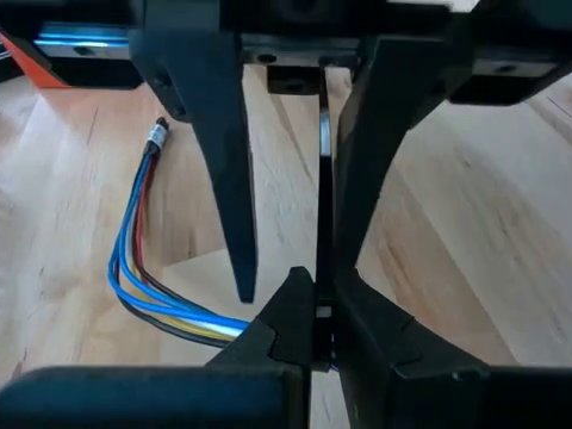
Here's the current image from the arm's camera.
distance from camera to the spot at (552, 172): 7.1 in
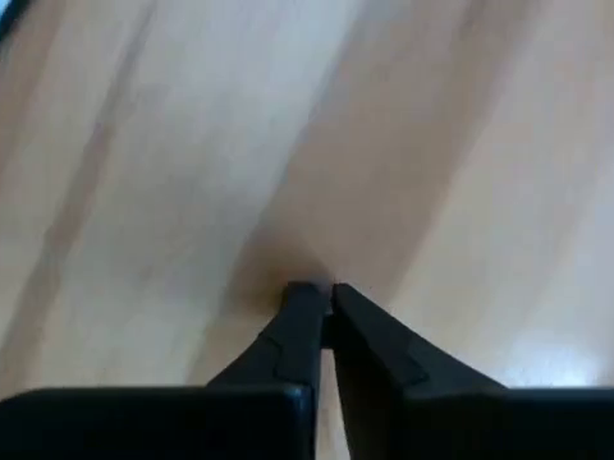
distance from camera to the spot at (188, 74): 3.8 in
